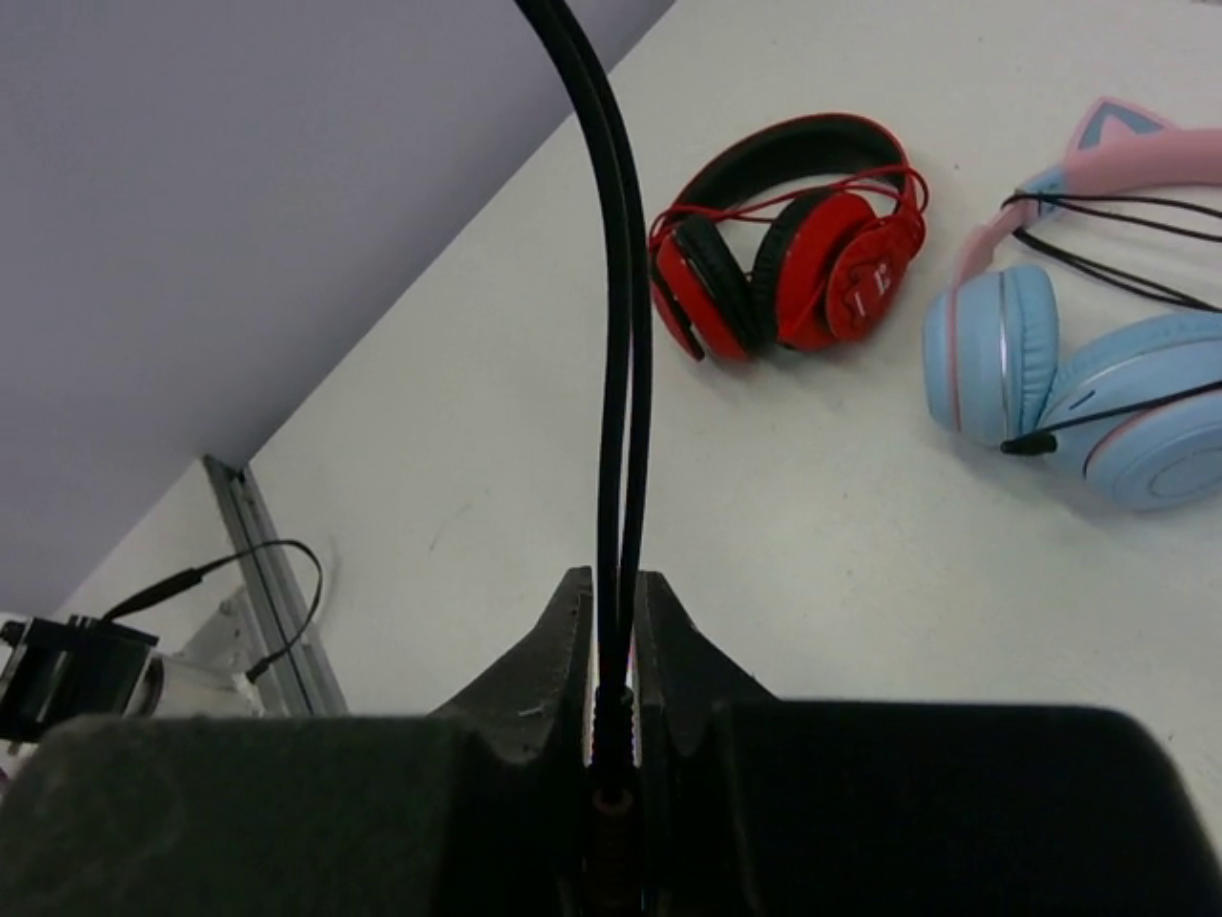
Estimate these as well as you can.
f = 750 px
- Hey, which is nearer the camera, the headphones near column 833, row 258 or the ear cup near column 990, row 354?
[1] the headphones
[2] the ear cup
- [2] the ear cup
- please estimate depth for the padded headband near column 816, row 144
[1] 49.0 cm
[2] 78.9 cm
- [1] 49.0 cm
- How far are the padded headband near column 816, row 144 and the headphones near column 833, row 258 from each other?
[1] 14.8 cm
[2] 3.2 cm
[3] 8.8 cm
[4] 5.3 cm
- [1] 14.8 cm
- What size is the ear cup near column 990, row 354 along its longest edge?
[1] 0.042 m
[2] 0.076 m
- [2] 0.076 m
